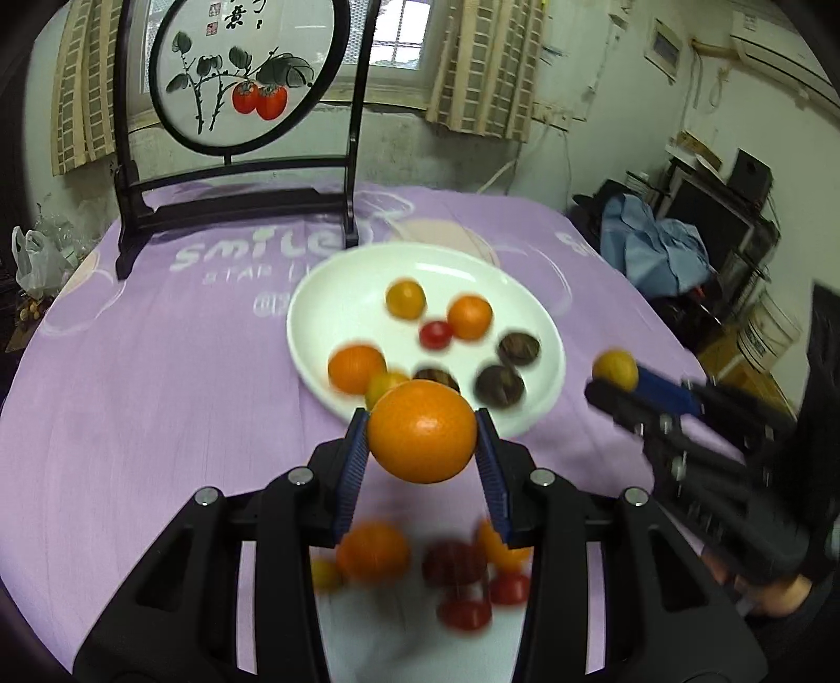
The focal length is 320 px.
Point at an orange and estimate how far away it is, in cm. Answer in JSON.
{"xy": [421, 427], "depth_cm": 9.8}
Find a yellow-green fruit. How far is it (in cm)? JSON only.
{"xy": [613, 366], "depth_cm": 14.5}
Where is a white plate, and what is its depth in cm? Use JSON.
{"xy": [336, 307], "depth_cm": 30.8}
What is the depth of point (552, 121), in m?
0.945
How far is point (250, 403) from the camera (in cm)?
22.3
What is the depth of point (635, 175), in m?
1.037
